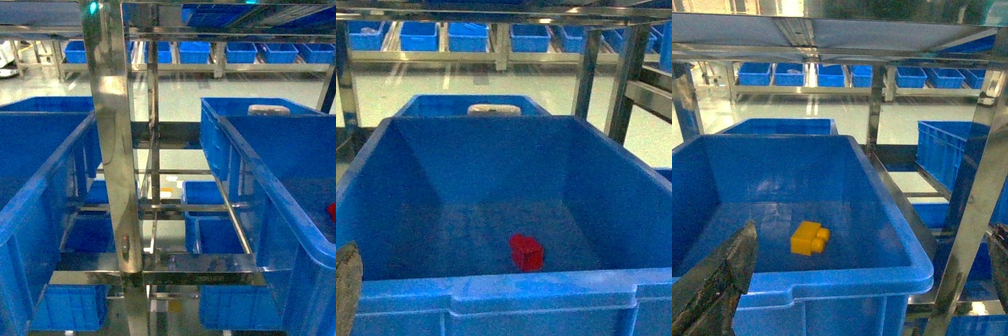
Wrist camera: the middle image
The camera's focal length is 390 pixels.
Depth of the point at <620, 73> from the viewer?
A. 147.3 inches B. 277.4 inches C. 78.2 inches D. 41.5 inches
D
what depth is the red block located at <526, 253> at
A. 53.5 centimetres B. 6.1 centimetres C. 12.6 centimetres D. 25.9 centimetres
A
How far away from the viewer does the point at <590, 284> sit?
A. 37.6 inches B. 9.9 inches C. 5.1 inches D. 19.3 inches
B
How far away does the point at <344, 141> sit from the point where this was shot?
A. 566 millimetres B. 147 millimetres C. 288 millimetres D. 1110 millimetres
D
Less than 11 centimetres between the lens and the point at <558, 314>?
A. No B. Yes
A
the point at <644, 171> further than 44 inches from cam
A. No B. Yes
A
